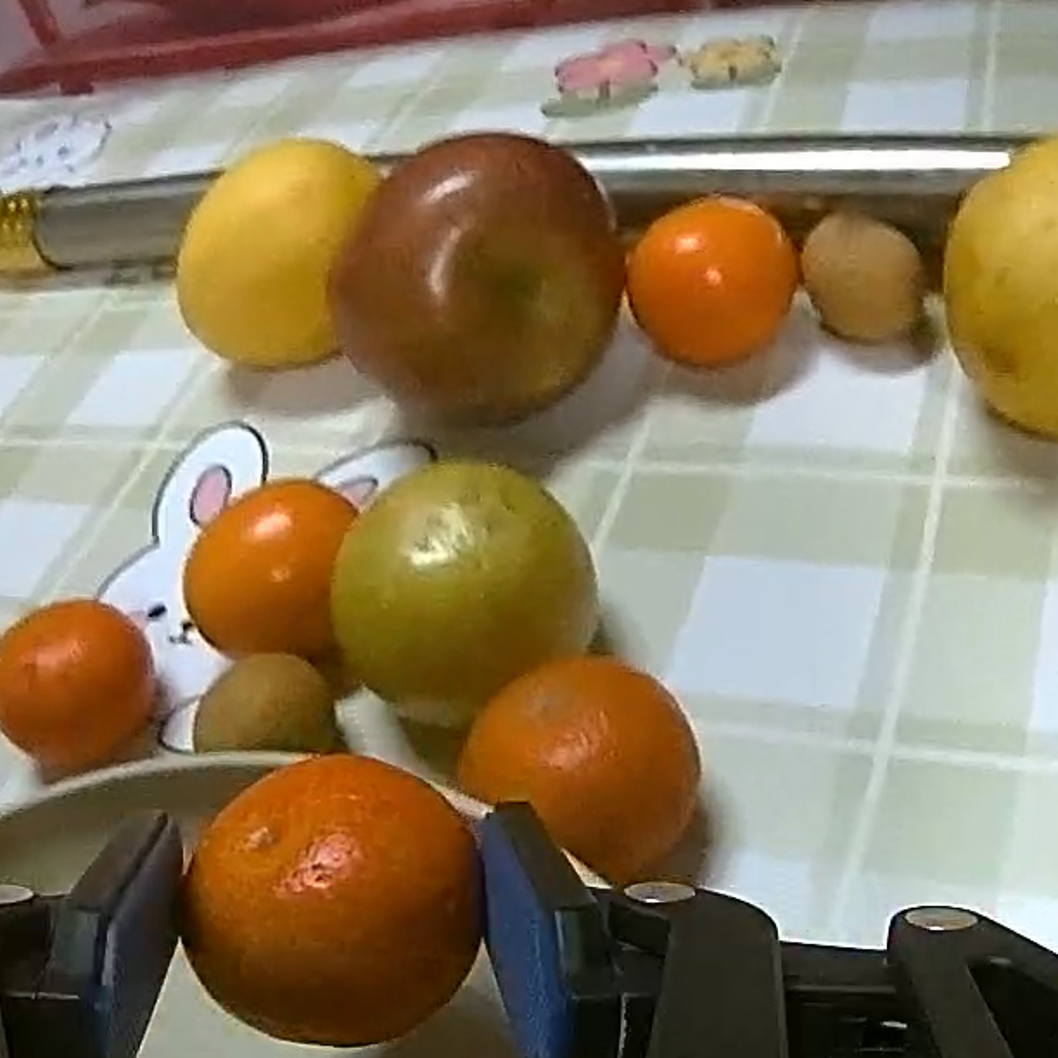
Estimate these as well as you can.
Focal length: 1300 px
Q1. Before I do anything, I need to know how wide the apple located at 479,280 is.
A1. 0.060 meters

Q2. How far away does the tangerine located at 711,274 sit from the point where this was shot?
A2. 0.261 meters

